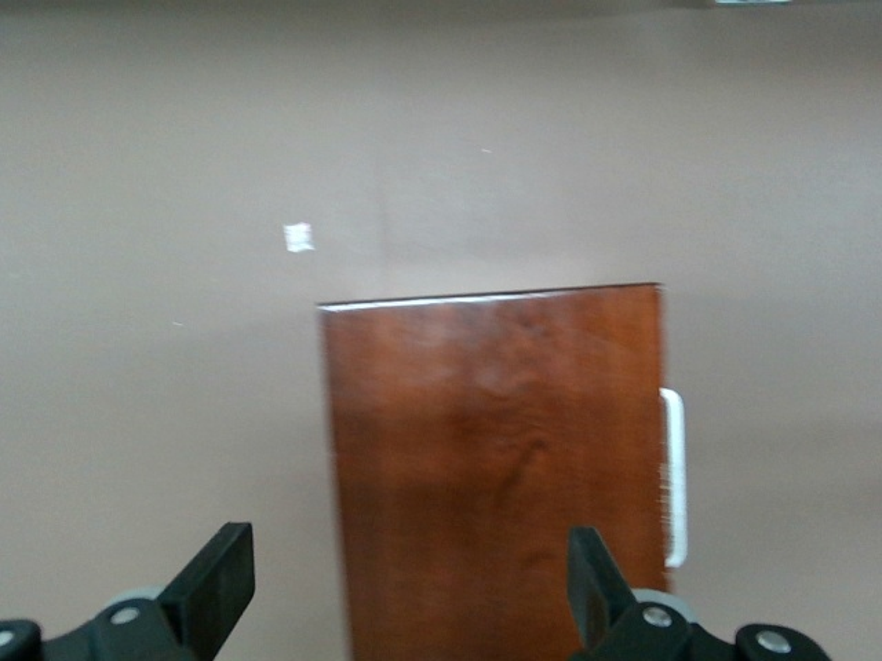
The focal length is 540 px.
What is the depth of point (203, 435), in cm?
60.2
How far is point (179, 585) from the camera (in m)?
0.117
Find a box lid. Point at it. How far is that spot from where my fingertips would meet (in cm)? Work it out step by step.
Where the fingertips would meet: at (411, 538), depth ≈ 16.4 cm
Box lid: at (496, 470), depth ≈ 40.3 cm
Ahead = object depth - fingertip depth = 40.3 - 16.4 = 23.9 cm
Right of the fingertips ≈ 4.9 cm
Down from the fingertips ≈ 3.9 cm
Total distance = sqrt(ahead^2 + right^2 + down^2) = sqrt(23.9^2 + 4.9^2 + 3.9^2) = 24.7 cm
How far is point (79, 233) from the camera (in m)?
0.581
